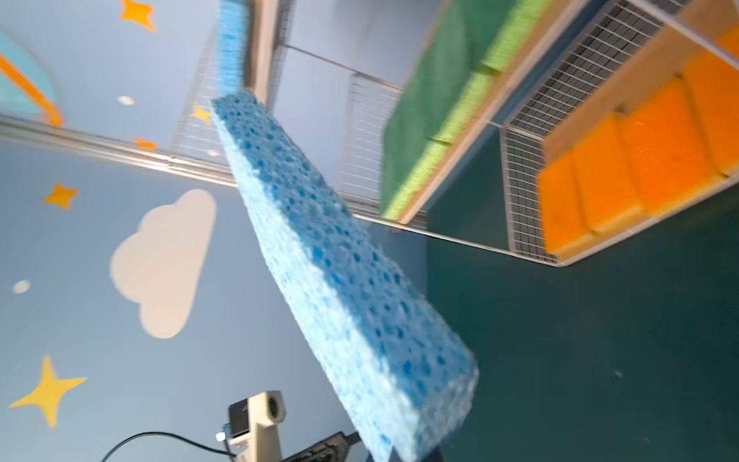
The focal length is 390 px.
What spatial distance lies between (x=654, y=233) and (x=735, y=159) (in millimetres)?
108

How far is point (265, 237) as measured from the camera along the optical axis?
0.146 metres

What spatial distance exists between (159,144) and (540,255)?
782 mm

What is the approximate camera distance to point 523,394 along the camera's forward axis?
540 mm

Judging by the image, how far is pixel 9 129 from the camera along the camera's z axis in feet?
2.708

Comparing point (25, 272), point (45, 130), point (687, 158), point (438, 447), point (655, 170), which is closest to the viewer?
point (438, 447)

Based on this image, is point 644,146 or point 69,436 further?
point 69,436

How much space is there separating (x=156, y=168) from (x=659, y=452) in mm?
980

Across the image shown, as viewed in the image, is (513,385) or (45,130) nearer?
(513,385)

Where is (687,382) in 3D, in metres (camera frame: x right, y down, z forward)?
(0.293, 0.130, 0.332)

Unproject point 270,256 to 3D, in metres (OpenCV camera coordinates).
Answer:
(-0.038, 0.009, 0.161)

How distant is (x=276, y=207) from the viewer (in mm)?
106

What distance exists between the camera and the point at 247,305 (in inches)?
34.24

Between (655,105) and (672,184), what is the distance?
8.7cm

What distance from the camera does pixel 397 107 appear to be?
0.444 meters

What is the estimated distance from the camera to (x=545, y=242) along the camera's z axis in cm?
50.4

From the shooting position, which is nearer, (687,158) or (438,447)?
(438,447)

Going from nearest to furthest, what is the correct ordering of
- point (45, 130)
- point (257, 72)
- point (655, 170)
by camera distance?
point (257, 72) → point (655, 170) → point (45, 130)

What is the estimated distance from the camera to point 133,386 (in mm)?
757

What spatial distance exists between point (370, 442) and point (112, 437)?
0.816 meters

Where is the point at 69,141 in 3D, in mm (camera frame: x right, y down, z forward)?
(-597, -166, 850)

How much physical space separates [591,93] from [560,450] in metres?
0.433

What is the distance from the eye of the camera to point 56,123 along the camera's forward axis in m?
0.834
